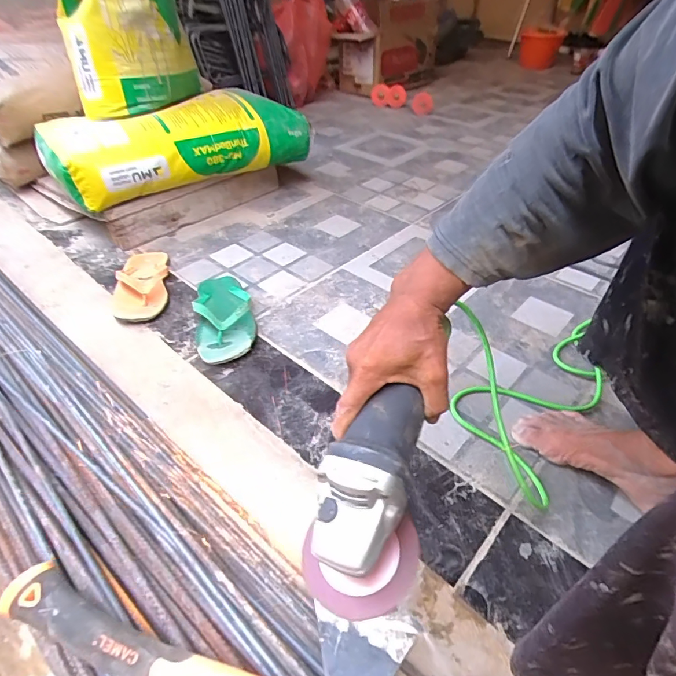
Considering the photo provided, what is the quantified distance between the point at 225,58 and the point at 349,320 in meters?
1.02

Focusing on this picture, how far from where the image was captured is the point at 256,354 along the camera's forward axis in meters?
0.71

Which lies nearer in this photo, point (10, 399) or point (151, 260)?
point (10, 399)

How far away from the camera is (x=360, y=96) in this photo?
5.892 ft

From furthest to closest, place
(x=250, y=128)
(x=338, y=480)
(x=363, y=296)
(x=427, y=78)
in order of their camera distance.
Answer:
(x=427, y=78), (x=250, y=128), (x=363, y=296), (x=338, y=480)

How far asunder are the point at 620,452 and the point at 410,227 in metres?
0.66

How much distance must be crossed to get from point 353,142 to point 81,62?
31.46 inches

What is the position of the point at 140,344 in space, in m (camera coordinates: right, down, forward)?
(-0.328, 0.010, 0.728)

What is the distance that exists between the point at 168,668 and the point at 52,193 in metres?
1.03

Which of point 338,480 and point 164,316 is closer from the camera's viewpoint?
point 338,480

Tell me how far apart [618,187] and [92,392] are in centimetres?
64.3

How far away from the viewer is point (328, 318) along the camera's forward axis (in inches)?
30.56

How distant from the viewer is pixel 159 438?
0.57 metres

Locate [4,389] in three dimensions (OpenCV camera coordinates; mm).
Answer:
(-468, 73, 613)

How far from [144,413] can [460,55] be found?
2.47 metres

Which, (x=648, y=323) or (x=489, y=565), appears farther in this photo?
(x=489, y=565)

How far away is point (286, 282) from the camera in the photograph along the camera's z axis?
84.8 centimetres

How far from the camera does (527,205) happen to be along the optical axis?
345 mm

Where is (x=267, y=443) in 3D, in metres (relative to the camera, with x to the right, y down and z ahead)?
(-0.095, 0.142, 0.586)

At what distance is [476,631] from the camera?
0.43 meters

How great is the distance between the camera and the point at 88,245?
3.005 feet

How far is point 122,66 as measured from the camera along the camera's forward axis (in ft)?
2.72

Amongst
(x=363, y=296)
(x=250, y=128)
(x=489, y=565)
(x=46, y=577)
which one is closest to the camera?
(x=46, y=577)
